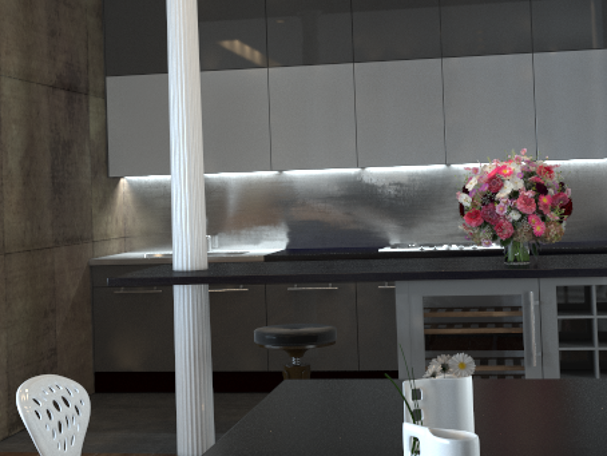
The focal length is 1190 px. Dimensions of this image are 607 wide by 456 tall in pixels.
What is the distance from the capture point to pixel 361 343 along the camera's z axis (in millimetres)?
7733

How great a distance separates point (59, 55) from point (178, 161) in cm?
196

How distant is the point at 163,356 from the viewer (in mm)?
7955

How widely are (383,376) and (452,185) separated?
4.95 ft

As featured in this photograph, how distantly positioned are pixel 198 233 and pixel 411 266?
1.09m

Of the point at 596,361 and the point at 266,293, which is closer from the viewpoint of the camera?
the point at 596,361

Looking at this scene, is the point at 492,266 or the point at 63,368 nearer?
the point at 492,266

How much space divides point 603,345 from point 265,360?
294 centimetres

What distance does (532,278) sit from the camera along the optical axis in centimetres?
536

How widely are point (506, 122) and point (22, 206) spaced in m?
3.24

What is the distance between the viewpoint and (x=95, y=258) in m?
8.08

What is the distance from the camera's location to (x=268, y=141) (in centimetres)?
821

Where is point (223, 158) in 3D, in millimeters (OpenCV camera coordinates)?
(-557, -487, 8264)

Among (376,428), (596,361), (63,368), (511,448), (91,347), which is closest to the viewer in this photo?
(511,448)

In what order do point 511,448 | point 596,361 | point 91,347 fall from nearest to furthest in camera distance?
point 511,448 → point 596,361 → point 91,347

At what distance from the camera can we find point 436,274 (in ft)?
17.7

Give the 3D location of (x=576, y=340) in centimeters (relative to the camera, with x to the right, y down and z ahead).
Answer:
(126, 52, 559)

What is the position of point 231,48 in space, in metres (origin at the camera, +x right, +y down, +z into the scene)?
(-0.50, -1.25, 8.23)

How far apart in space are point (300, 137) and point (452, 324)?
302 centimetres

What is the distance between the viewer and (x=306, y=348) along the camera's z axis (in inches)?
209

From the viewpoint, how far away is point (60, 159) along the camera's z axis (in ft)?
24.6

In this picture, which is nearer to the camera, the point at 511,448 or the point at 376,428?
the point at 511,448

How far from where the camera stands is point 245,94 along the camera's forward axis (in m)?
8.23
